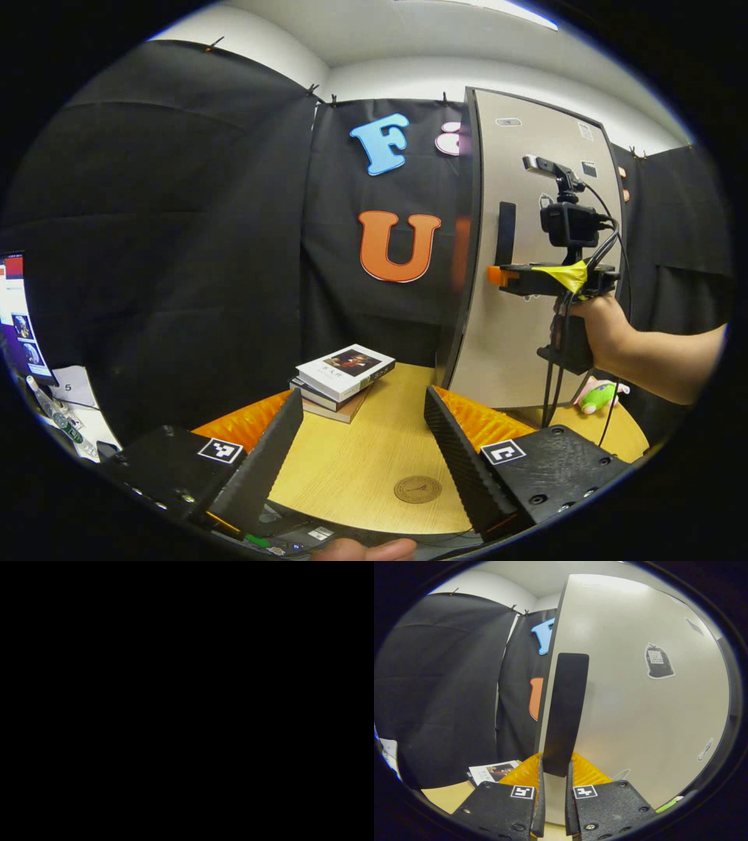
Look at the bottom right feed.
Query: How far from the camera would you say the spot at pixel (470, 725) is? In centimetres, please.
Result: around 57.1 centimetres
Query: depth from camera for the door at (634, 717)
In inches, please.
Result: around 5.7 inches
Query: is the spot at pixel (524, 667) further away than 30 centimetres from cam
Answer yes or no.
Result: yes
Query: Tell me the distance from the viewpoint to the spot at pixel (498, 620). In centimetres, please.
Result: around 54.0 centimetres
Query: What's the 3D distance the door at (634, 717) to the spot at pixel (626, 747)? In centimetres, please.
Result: around 4.8 centimetres
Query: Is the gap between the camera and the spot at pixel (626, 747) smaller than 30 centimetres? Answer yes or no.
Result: yes
